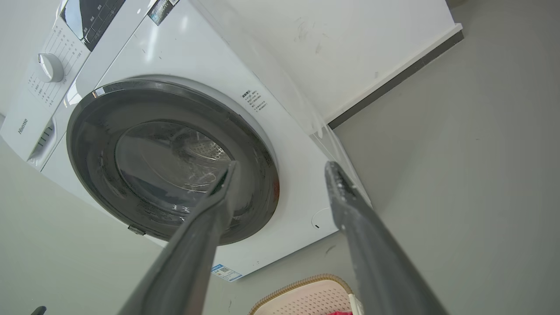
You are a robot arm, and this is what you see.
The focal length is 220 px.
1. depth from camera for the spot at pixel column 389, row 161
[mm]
770 millimetres
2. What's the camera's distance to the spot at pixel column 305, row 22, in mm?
908 millimetres
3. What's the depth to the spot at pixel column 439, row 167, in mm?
622 millimetres
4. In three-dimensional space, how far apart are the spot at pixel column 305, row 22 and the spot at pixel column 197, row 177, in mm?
767 millimetres
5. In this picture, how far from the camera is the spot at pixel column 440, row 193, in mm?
574 millimetres
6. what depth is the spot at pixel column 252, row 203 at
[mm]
547 millimetres
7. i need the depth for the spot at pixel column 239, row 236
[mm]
619 millimetres
